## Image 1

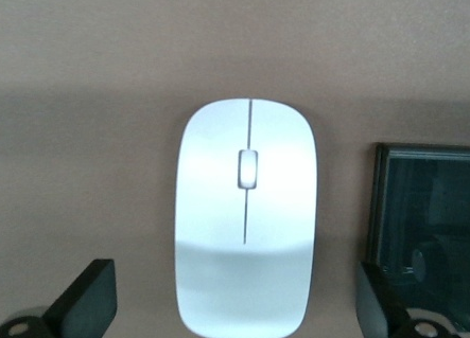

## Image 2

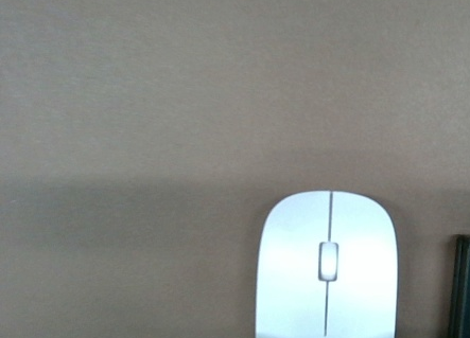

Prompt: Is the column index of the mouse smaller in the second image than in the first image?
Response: No.

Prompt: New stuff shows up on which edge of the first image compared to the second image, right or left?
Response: Right.

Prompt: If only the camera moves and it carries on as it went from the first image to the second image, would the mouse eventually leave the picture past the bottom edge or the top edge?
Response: The bottom edge.

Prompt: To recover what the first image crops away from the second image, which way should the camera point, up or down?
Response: Up.

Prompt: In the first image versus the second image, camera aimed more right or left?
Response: Right.

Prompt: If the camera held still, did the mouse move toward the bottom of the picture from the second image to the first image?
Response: No.

